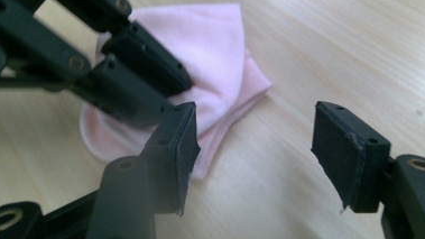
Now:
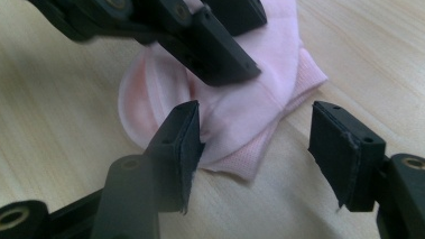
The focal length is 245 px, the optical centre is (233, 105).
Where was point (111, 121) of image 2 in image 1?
[74, 142]
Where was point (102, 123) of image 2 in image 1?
[66, 144]
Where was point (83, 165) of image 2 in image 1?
[46, 185]
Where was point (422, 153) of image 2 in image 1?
hidden
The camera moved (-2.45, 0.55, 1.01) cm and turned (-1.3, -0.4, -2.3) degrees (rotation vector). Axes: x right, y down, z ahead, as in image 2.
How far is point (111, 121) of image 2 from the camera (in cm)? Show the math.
Match in image 1: (74, 142)
Lens distortion: small
Corrected for the turn = (74, 142) rotated by (1.3, 0.4, 2.3) degrees = (76, 130)
Shift in x = 76 - 111 = -35 px
Pixels from centre = 76 - 233 = -157 px
Depth = (focal length × move right - pixels from centre × move ahead) / shift = (245 × (-2.45) - (-157) × 1.01) / (-35) = (-600.25 - (-158.57)) / (-35) = -441.68 / (-35) = 12.6 cm
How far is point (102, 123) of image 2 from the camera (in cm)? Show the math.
Match in image 1: (66, 144)
Lens distortion: small
Corrected for the turn = (66, 144) rotated by (1.3, 0.4, 2.3) degrees = (68, 132)
Shift in x = 68 - 102 = -34 px
Pixels from centre = 68 - 233 = -165 px
Depth = (focal length × move right - pixels from centre × move ahead) / shift = (245 × (-2.45) - (-165) × 1.01) / (-34) = (-600.25 - (-166.65)) / (-34) = -433.6 / (-34) = 12.8 cm
